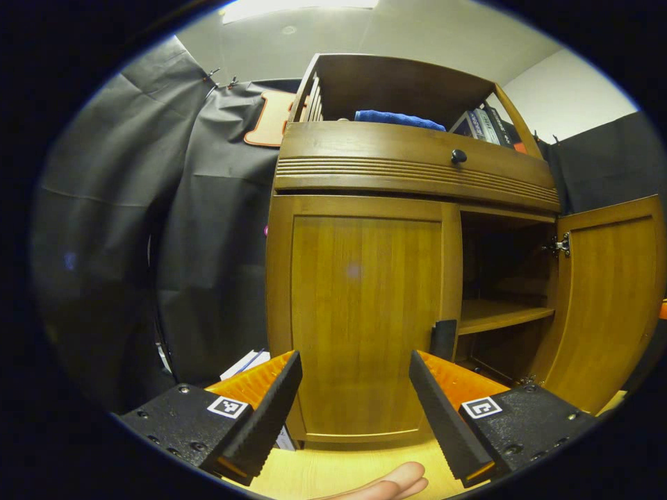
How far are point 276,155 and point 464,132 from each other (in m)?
0.582

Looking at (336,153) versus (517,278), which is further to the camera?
(517,278)

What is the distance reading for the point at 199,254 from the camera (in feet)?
1.699

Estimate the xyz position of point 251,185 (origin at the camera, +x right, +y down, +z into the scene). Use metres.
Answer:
(-0.247, -0.215, 0.607)

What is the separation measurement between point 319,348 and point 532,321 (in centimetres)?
48.3

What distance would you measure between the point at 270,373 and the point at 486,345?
2.324 ft

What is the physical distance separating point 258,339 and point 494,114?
1033mm

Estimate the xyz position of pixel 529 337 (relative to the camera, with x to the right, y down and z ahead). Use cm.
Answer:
(45.4, 23.5, 32.8)

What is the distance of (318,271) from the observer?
0.273m

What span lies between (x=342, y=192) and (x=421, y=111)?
613mm

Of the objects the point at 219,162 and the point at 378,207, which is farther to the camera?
the point at 219,162

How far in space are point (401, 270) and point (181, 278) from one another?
53.6cm

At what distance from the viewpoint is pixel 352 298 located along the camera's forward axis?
0.270 metres

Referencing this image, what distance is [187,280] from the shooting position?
495mm

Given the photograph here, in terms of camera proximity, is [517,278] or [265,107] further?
[265,107]

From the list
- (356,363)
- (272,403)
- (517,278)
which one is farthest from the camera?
(517,278)

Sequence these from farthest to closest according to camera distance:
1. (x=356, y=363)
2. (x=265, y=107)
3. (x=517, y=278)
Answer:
1. (x=265, y=107)
2. (x=517, y=278)
3. (x=356, y=363)

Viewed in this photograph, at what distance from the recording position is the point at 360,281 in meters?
0.270

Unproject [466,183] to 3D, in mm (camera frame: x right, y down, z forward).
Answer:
(196, -115, 276)

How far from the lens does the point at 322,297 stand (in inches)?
10.66

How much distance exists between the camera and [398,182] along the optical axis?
0.278 m

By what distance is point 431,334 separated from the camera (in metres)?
0.260

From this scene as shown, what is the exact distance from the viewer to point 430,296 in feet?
0.870
